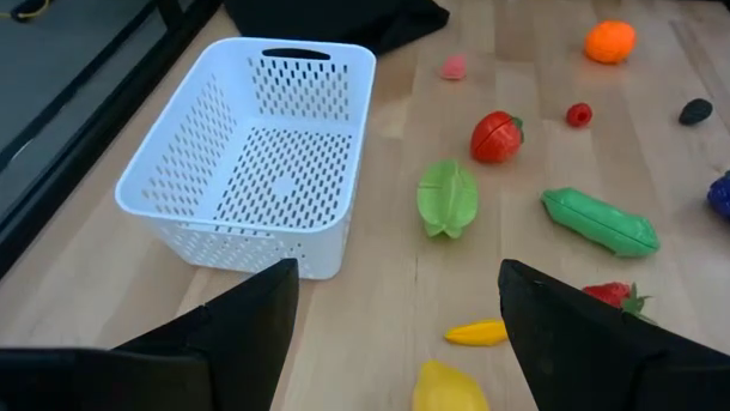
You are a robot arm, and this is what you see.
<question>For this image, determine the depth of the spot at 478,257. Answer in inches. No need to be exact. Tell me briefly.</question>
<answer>12 inches or so.</answer>
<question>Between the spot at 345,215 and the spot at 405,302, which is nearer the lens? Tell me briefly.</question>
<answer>I'd say the spot at 345,215.</answer>
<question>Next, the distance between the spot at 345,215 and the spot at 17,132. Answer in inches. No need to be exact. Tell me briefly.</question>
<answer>About 78 inches apart.</answer>
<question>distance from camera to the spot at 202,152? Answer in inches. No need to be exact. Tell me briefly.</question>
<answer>It's 13 inches away.</answer>
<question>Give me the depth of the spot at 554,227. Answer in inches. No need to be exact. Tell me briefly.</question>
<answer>About 13 inches from the camera.</answer>
